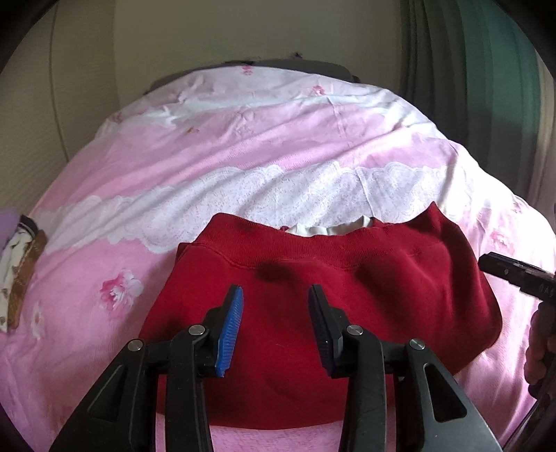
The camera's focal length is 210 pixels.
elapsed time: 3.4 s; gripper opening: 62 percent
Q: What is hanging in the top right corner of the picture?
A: It's a dark green curtain.
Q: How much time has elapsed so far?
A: 3.4 seconds have elapsed.
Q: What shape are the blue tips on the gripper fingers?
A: They are narrow and tapered, like slim wedges.
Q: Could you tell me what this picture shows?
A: A dark red garment lies spread on a bed with a pink and white floral cover, with black and blue gripper fingers reaching in from the bottom and a dark curtain behind.
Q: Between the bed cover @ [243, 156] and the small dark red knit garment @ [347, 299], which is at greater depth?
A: bed cover
